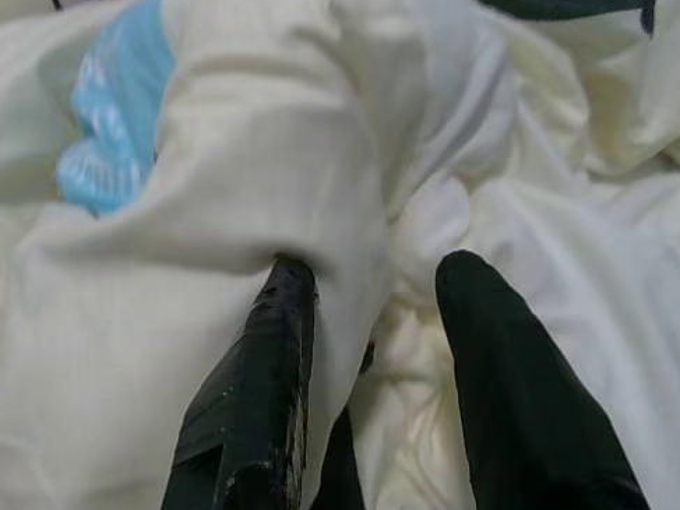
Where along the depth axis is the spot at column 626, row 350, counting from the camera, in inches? 5.1
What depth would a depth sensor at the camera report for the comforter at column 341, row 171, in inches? 4.8
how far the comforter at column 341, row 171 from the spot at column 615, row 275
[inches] 2.9
